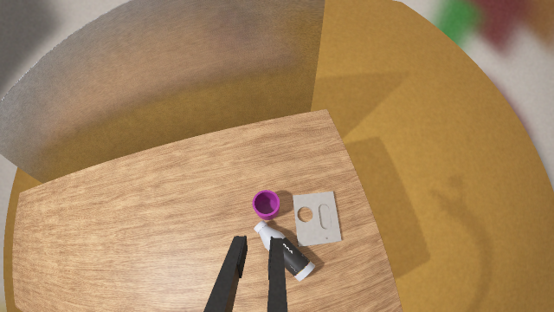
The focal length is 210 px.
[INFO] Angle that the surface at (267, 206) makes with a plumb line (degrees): 90
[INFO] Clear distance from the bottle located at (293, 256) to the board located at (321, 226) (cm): 0.9
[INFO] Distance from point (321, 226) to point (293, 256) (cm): 10.8
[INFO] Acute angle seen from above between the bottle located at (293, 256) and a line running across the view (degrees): 47
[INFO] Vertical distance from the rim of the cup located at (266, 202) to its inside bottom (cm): 4.7
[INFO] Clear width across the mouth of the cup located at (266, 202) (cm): 5.1
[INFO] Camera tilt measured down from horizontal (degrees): 61
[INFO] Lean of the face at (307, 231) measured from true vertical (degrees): 90
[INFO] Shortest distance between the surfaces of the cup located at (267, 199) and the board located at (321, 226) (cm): 3.5
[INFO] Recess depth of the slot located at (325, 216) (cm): 0.7
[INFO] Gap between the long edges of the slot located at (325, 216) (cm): 2.7
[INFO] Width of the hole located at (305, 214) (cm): 3.8
